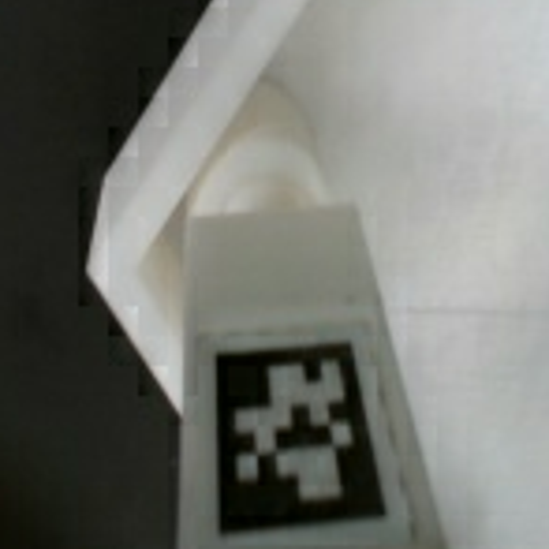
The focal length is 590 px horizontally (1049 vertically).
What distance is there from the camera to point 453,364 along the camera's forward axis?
0.543 ft

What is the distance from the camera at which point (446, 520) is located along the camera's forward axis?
7.01 inches

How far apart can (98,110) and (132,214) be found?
31 mm

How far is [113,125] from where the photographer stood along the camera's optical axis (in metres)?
0.137

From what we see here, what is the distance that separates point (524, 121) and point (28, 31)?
120 millimetres

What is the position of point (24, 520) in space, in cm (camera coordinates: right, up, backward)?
(-6.7, -3.7, -15.7)

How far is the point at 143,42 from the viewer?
134mm

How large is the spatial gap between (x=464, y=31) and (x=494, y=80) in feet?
0.037

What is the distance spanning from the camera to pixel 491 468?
176 millimetres

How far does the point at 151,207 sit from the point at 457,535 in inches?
4.59

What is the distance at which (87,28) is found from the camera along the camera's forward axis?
5.18 inches

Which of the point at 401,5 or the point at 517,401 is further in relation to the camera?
the point at 517,401

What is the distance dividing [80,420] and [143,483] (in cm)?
2.0

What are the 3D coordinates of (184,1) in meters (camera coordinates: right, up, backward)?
(-0.020, 0.035, -0.134)

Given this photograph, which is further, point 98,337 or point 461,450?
point 461,450

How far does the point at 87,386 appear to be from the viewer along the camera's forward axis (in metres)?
0.151

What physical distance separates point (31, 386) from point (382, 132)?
9.5 cm

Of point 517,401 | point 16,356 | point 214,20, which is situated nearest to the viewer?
point 214,20

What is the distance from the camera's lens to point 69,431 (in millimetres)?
153

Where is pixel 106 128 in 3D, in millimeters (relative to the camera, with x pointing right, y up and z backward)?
(-39, 19, -137)

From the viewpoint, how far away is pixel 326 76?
141 millimetres

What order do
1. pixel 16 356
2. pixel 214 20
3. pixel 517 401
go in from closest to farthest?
pixel 214 20
pixel 16 356
pixel 517 401
